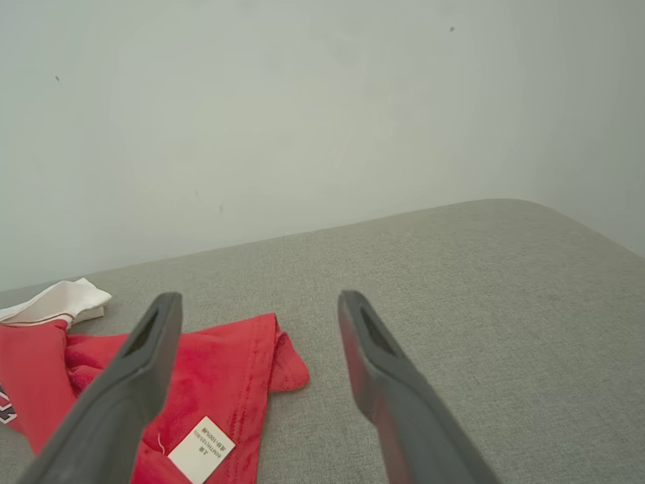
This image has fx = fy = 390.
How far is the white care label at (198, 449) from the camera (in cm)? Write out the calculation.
Actual size ≈ 2.5 cm
Endpoints: (185, 436), (216, 466)
Size in pixels = √((216 − 185)² + (466 − 436)²) = 43 px
Depth = focal length × actual size / size in pixels = 390 × 2.5 / 43 = 22.7 cm
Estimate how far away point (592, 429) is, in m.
0.223
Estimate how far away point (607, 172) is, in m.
0.641
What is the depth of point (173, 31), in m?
0.529
